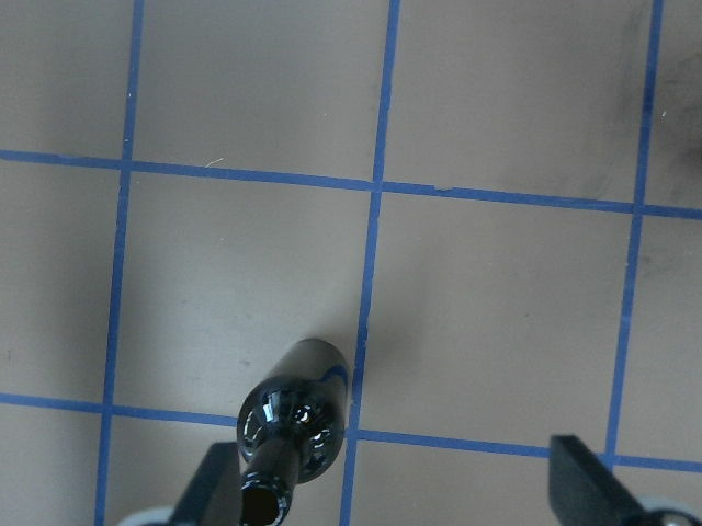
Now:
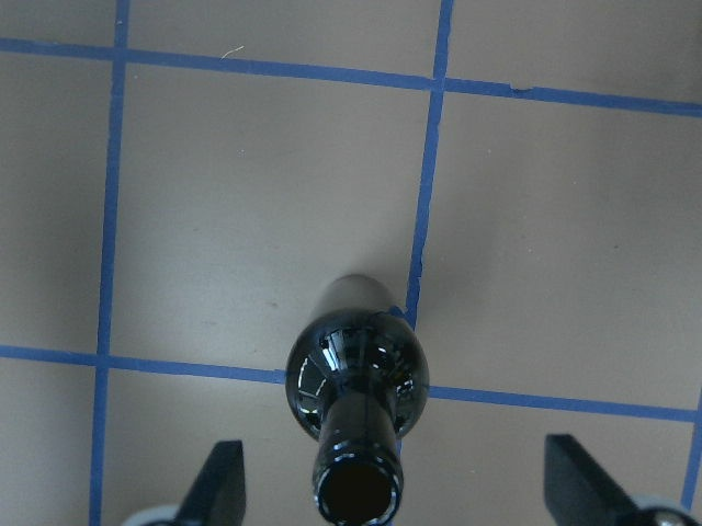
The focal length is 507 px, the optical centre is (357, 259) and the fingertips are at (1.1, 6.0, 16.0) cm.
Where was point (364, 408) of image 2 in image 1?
[280, 451]
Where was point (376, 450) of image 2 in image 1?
[274, 480]
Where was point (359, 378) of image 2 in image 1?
[284, 429]
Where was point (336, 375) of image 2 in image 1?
[269, 425]
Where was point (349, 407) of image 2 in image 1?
[268, 449]
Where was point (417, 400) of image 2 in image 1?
[333, 444]
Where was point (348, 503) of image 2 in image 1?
[252, 512]
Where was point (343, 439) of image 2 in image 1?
[255, 471]
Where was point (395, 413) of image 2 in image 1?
[308, 455]
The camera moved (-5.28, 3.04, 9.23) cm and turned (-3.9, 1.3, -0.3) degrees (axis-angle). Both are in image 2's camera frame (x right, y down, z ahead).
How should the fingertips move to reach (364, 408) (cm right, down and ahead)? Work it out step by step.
Same point in image 1: (280, 451)
Lens distortion: small
Corrected for the turn = (280, 451) rotated by (3.9, -1.3, 0.3) degrees = (269, 413)
Disparity in x = 269 − 364 = -95 px
Pixels from centre = 269 − 357 = -88 px
Depth = (focal length × move right − pixels from centre × move ahead) ÷ disparity = (507 × (-5.28) − (-88) × 9.23) ÷ (-95) = (-2676.96 − (-812.24)) ÷ (-95) = -1864.72 ÷ (-95) = 19.6 cm
Right of the camera = (x − centre x) × depth ÷ focal length = (364 − 357) × 19.6 ÷ 507 = 0.3 cm
Down from the camera = (y − centre y) × depth ÷ focal length = (408 − 259) × 19.6 ÷ 507 = 5.8 cm
From the fingertips = (right, down, depth) − fingertips = (0.3, 5.8, 19.6) − (1.1, 6.0, 16.0) = (-0.8, -0.2, 3.6) cm
Would the fingertips close on that exact spot? no
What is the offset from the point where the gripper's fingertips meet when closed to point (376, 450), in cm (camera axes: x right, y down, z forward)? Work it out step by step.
Same point in image 1: (274, 480)
Lens distortion: small
Corrected for the turn = (274, 480) rotated by (3.9, -1.3, 0.3) degrees = (263, 440)
Disparity in x = 263 − 376 = -113 px
Pixels from centre = 263 − 357 = -94 px
Depth = (focal length × move right − pixels from centre × move ahead) ÷ disparity = (507 × (-5.28) − (-94) × 9.23) ÷ (-113) = (-2676.96 − (-867.62)) ÷ (-113) = -1809.34 ÷ (-113) = 16.0 cm
Right of the camera = (x − centre x) × depth ÷ focal length = (376 − 357) × 16.0 ÷ 507 = 0.6 cm
Down from the camera = (y − centre y) × depth ÷ focal length = (450 − 259) × 16.0 ÷ 507 = 6.0 cm
From the fingertips = (right, down, depth) − fingertips = (0.6, 6.0, 16.0) − (1.1, 6.0, 16.0) = (-0.5, 0.0, 0.0) cm
Would the fingertips close on that exact spot? yes
